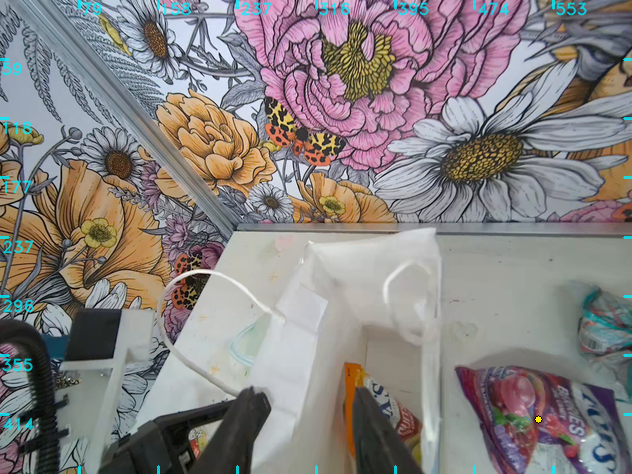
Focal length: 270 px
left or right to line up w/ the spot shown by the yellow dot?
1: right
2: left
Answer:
1: right
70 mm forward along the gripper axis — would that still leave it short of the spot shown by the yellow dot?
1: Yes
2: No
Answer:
1: Yes
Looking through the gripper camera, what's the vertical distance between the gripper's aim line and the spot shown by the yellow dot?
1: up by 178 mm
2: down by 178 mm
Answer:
2: down by 178 mm
